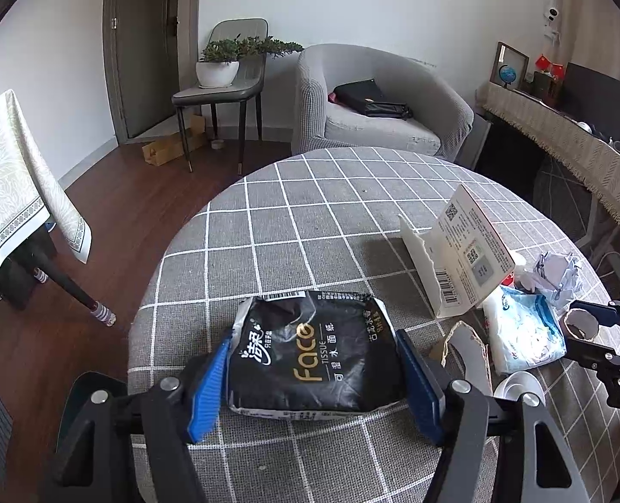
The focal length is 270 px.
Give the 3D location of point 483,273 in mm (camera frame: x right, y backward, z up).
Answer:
(104, -134, -12)

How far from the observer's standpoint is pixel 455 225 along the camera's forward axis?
0.16 meters

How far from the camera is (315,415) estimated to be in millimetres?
88

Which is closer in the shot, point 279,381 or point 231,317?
point 279,381

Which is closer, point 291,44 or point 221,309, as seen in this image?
point 221,309

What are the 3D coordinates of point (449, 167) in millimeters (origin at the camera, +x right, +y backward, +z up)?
(191, -317, 118)

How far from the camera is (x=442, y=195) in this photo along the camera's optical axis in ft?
0.83

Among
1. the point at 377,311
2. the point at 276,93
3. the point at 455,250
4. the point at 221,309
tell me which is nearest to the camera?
the point at 377,311

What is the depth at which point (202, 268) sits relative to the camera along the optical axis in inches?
6.25

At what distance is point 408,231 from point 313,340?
0.345ft

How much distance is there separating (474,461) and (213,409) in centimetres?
8.2

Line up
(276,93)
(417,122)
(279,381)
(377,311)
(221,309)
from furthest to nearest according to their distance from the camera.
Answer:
(276,93), (417,122), (221,309), (377,311), (279,381)

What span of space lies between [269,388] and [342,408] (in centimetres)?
2.8

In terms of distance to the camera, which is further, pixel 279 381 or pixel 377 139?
pixel 377 139

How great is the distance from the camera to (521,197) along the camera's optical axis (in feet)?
4.10

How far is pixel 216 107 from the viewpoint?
4.737ft

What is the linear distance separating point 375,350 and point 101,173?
1.98 meters

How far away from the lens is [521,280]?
0.526ft

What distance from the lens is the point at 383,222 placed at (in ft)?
0.68

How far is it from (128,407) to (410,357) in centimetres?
10.4

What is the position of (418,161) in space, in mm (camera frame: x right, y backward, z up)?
(140, -311, 119)

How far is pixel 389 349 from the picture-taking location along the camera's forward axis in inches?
4.03

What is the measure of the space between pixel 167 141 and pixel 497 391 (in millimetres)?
1798
